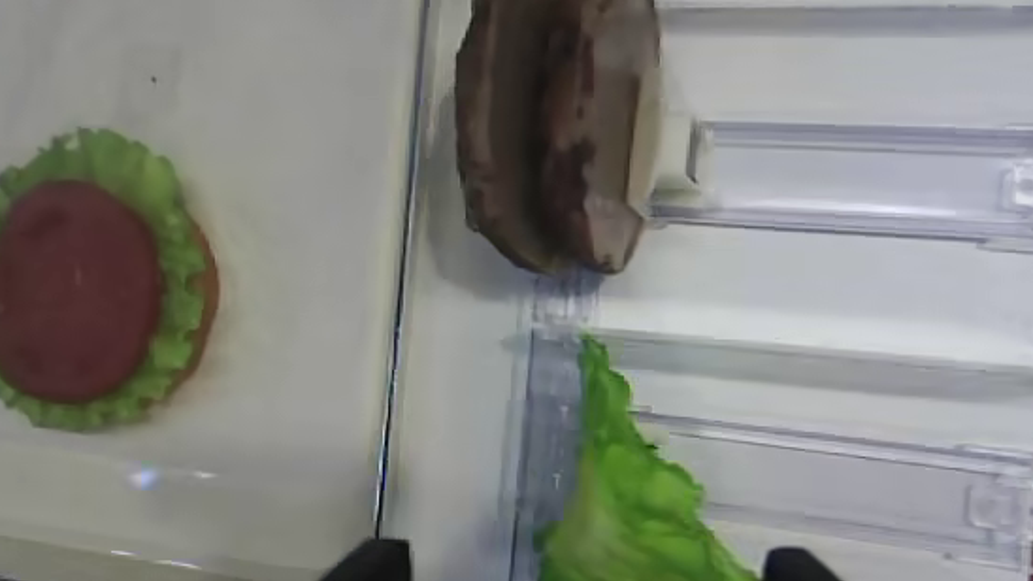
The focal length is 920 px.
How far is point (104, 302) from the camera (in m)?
0.339
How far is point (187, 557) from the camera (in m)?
0.367
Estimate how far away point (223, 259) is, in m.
0.362
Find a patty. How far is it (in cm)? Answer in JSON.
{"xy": [76, 274], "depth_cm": 34.2}
